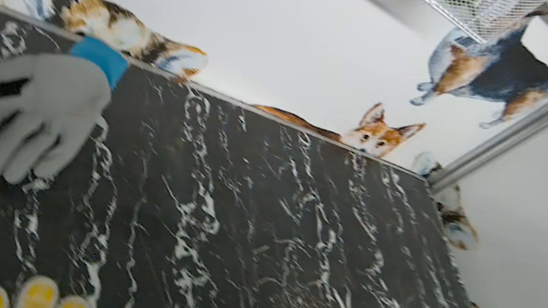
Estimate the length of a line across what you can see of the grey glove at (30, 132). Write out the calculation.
Physical size ≈ 12.9 cm
Edges: (17, 57), (38, 176)
Apparent size = √((38 − 17)² + (176 − 57)²) = 121 px
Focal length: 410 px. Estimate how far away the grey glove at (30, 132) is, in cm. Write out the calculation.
Depth = focal length × physical size / apparent size = 410 × 12.9 / 121 = 43.7 cm
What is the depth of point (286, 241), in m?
0.579
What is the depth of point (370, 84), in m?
0.739
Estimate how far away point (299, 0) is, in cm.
58.9
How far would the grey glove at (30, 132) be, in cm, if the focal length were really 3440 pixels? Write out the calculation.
Depth = focal length × physical size / apparent size = 3440 × 12.9 / 121 = 366.7 cm
